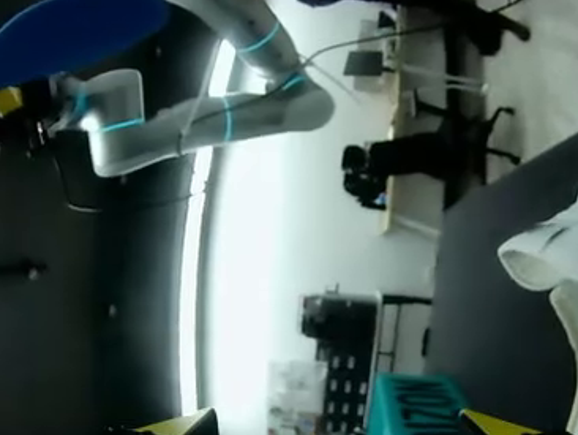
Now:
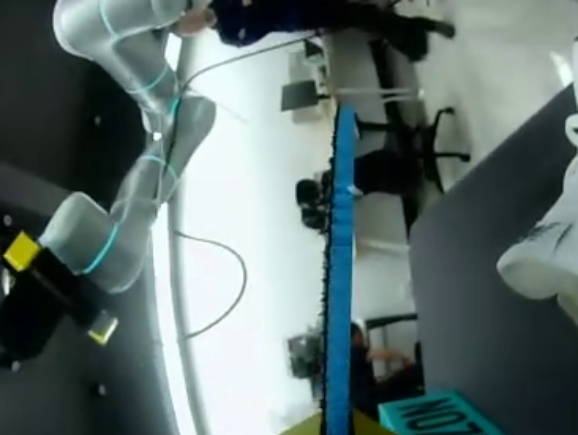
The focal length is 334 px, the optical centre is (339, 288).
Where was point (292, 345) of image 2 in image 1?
[307, 303]
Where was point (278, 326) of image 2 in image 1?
[298, 282]
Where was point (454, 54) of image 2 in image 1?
[524, 57]
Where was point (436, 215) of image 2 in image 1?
[469, 205]
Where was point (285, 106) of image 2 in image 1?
[348, 71]
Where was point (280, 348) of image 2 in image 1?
[295, 304]
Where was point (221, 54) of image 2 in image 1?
[293, 9]
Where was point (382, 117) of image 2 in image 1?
[442, 102]
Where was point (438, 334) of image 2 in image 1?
[447, 320]
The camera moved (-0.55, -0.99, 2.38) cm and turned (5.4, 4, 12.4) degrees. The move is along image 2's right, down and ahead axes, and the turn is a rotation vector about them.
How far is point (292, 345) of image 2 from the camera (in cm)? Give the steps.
Match in image 1: (307, 303)
Lens distortion: small
Corrected for the turn = (307, 303) rotated by (-5.4, -4, -12.4) degrees = (291, 344)
Disparity in x = 291 − 292 = -1 px, too small to triangulate
Depth ≈ 278.9 cm
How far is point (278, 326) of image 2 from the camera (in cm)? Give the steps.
Match in image 1: (298, 282)
Lens distortion: small
Corrected for the turn = (298, 282) rotated by (-5.4, -4, -12.4) degrees = (277, 325)
Disparity in x = 277 − 278 = -1 px, too small to triangulate
Depth ≈ 316.5 cm
